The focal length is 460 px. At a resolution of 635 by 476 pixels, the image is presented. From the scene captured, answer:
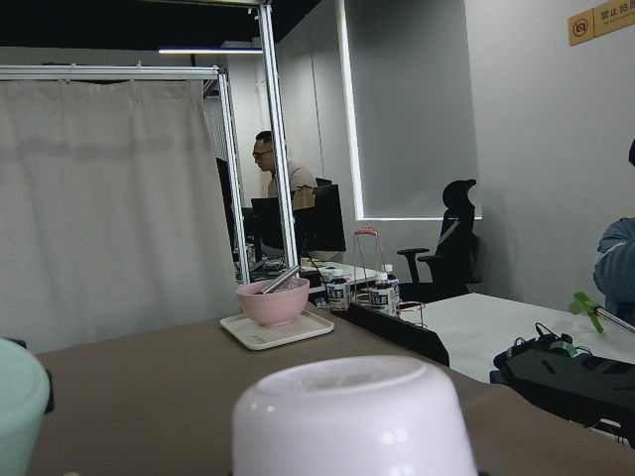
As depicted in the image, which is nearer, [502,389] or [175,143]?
[502,389]

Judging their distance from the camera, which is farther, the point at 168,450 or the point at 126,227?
the point at 126,227

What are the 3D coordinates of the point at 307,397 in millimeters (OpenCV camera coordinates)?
(-3, 35, 99)

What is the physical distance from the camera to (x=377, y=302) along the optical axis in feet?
3.725

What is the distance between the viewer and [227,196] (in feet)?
6.814

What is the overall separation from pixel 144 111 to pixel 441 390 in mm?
1960

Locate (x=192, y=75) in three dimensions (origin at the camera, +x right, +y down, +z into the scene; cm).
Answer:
(-52.2, -66.8, 190.6)

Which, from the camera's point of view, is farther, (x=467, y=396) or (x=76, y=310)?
(x=76, y=310)

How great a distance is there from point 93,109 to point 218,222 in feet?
2.117

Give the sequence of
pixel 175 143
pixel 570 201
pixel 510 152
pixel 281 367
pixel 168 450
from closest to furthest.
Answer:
pixel 168 450
pixel 281 367
pixel 175 143
pixel 570 201
pixel 510 152

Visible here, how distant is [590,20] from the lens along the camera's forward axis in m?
2.401

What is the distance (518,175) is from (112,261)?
239.0cm

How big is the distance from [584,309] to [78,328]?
5.534ft

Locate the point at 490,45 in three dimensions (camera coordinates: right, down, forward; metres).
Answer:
(1.120, -1.249, 2.988)

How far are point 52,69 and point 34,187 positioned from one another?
1.459 ft

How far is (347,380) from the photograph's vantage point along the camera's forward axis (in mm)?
106

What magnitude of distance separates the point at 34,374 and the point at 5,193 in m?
1.728

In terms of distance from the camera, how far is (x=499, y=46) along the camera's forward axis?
2.925 meters

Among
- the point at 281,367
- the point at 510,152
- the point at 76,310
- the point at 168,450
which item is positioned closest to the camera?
the point at 168,450

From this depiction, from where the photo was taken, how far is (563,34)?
254.3 cm

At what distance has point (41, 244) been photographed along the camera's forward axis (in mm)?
1684

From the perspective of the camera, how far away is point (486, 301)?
157.8 centimetres

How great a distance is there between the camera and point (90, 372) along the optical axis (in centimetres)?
98.8
